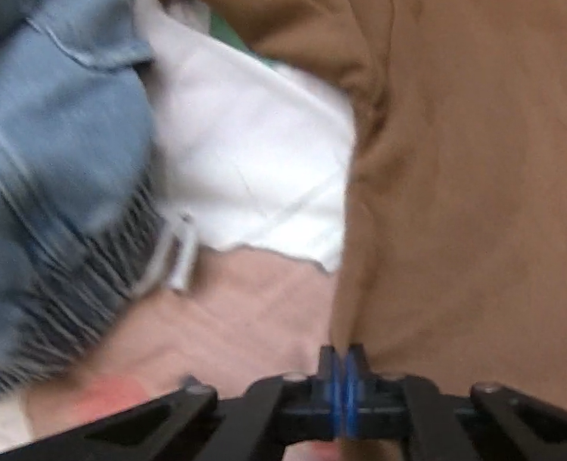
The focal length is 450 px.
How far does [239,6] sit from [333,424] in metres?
0.26

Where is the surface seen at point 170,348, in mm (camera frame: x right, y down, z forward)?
(-55, 55, 198)

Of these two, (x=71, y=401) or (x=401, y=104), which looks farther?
(x=401, y=104)

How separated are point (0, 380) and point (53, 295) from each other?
0.06 metres

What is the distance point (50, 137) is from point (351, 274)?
5.77 inches

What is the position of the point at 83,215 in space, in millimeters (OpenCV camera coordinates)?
(-85, -7, 172)

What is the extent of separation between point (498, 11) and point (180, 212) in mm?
283

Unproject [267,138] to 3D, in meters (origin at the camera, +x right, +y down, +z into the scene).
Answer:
(-0.009, -0.051, 0.237)

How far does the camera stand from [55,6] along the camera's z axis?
213 mm

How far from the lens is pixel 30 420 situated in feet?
0.57

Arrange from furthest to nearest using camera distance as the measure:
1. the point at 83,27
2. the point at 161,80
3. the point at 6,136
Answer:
the point at 161,80 > the point at 83,27 > the point at 6,136

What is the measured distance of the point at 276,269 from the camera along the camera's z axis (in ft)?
0.73

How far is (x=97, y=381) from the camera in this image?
0.605 feet

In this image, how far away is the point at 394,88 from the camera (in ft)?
0.80

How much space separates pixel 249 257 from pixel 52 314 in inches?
4.03

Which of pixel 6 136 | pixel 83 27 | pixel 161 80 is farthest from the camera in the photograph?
pixel 161 80

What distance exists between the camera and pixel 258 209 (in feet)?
0.75

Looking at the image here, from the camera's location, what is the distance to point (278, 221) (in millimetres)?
227

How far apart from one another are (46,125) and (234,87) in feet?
0.38

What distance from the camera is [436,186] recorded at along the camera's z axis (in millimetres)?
223

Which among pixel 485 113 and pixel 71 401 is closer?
pixel 71 401

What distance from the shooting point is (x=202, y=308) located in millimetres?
210

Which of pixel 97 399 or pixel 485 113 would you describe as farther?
pixel 485 113
